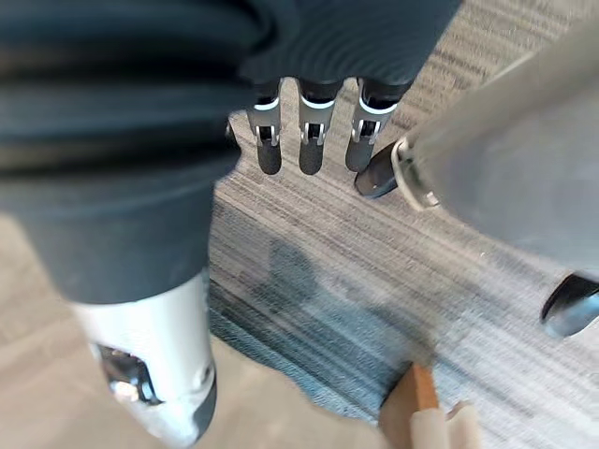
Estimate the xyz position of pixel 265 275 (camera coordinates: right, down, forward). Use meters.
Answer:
(-0.058, 0.087, 0.607)

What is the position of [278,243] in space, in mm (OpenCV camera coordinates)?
(-29, 18, 587)

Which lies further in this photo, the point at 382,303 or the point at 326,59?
the point at 382,303

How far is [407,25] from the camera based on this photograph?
62 millimetres

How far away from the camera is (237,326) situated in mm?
648

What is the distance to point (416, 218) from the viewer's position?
513 mm

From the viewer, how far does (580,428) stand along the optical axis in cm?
49.8

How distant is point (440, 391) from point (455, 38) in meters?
0.628

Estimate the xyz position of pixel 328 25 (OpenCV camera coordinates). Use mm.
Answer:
(8, -43, 58)

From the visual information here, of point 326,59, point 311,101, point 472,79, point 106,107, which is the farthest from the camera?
point 472,79

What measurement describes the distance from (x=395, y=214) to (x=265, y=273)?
0.948ft

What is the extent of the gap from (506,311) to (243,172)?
0.555 m

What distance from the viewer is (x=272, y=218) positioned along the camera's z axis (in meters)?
0.580

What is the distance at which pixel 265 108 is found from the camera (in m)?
0.137

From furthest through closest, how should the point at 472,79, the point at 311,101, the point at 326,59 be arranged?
the point at 472,79, the point at 311,101, the point at 326,59

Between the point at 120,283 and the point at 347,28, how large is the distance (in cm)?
7.2

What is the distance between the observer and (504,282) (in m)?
0.496

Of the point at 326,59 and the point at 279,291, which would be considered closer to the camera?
the point at 326,59

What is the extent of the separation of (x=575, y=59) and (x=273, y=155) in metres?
0.166

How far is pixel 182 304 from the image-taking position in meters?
0.070

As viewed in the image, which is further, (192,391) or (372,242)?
(372,242)

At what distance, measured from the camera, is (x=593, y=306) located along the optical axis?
445 millimetres

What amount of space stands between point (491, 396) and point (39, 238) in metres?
0.707
